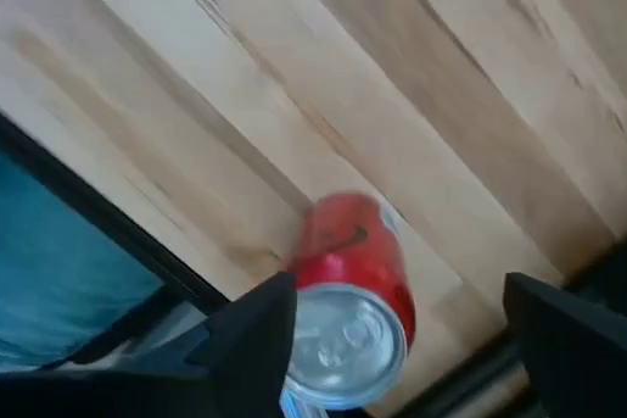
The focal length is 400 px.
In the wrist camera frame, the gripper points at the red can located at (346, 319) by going down.
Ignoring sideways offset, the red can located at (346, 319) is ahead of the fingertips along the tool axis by 2.9 centimetres.
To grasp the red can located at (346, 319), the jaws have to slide left.
